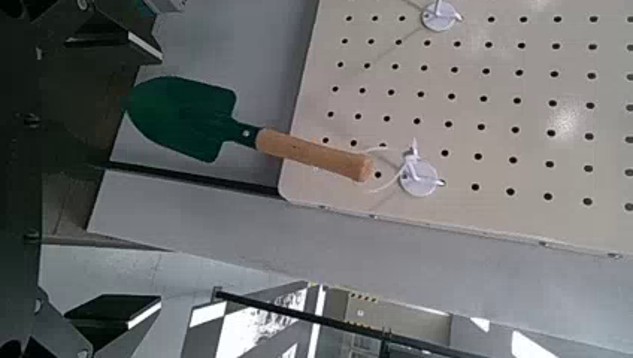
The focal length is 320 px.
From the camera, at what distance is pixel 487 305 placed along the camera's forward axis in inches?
11.50

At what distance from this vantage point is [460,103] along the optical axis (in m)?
0.308

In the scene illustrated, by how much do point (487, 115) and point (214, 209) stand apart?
0.996 ft

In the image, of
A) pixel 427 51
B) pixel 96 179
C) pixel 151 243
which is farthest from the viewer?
pixel 96 179

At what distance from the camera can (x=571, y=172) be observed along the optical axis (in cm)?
27.4

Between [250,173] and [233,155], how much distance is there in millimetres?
32

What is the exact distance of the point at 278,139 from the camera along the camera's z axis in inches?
9.45

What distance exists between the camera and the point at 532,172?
28.1 centimetres

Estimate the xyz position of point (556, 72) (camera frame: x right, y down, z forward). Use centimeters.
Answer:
(22.0, -10.1, 29.6)

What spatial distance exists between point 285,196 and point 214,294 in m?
2.054

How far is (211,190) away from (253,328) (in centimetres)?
239.0

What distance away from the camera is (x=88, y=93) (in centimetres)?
39.3

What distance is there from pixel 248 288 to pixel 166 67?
2347mm

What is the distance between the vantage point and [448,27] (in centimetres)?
32.7

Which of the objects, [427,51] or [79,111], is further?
[79,111]

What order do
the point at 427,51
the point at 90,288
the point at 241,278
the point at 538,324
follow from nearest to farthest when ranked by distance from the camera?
1. the point at 538,324
2. the point at 427,51
3. the point at 90,288
4. the point at 241,278

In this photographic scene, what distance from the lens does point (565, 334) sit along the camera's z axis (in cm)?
27.4

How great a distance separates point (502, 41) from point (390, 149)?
15.4cm

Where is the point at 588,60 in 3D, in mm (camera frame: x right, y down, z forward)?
(246, -110, 291)

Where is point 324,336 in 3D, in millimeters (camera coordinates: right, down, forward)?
(56, 1290, 2664)

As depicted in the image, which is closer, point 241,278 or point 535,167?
point 535,167

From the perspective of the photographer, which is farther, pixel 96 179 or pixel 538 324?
pixel 96 179

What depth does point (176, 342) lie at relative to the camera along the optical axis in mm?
1902
